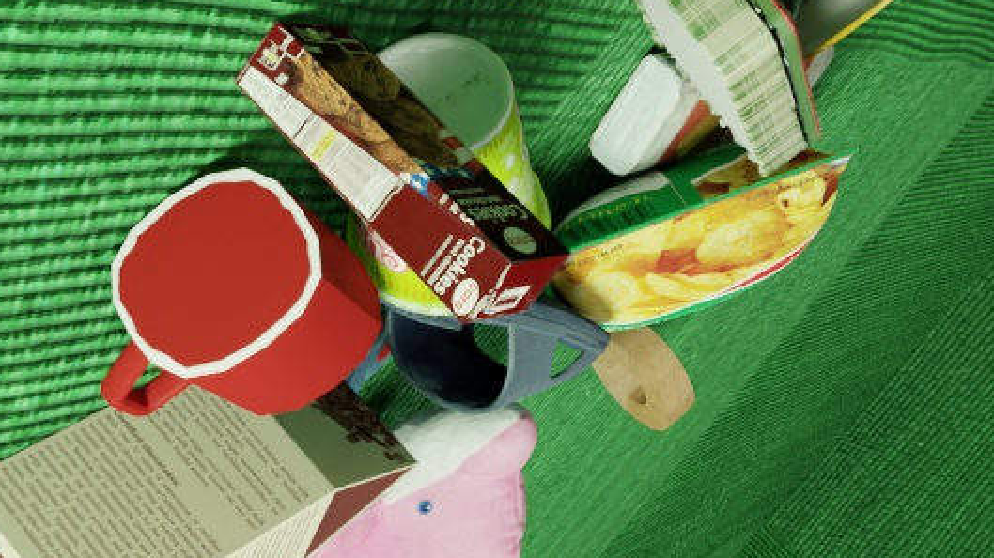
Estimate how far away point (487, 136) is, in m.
0.745
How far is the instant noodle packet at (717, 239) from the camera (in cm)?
109.3
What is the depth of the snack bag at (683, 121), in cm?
111.3
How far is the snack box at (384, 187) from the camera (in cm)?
69.0
